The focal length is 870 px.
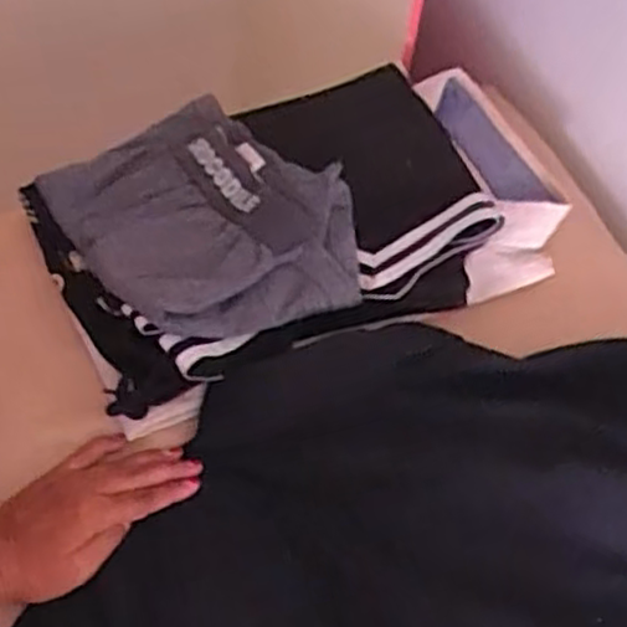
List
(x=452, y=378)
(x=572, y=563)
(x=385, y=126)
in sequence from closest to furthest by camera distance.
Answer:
1. (x=572, y=563)
2. (x=452, y=378)
3. (x=385, y=126)

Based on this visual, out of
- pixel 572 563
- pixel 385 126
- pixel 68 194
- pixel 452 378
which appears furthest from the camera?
pixel 385 126

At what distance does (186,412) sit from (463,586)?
226 millimetres

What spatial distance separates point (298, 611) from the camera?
0.549 metres

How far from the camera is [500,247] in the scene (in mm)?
699

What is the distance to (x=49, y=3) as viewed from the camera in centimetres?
122.6

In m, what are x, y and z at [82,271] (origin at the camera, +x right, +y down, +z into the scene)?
(-0.168, -0.029, 0.635)

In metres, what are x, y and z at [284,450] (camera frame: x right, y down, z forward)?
(-0.020, 0.096, 0.597)

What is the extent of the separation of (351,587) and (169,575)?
121 mm

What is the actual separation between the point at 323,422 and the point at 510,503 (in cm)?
13.7

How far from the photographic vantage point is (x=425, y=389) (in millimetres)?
614

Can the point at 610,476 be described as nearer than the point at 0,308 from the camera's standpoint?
Yes

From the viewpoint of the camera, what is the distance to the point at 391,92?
2.529 feet

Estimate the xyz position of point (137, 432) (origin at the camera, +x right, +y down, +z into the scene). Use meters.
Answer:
(-0.126, 0.086, 0.607)

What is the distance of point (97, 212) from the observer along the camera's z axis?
25.83 inches

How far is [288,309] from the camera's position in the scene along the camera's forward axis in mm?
622

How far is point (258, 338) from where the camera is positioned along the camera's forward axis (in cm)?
61.0

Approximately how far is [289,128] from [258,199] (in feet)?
0.413

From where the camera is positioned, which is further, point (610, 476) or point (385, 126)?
point (385, 126)

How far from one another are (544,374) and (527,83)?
329 mm

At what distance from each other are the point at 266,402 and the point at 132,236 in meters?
0.151

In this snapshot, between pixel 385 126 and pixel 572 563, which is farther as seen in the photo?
pixel 385 126

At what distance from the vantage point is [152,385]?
1.927 feet
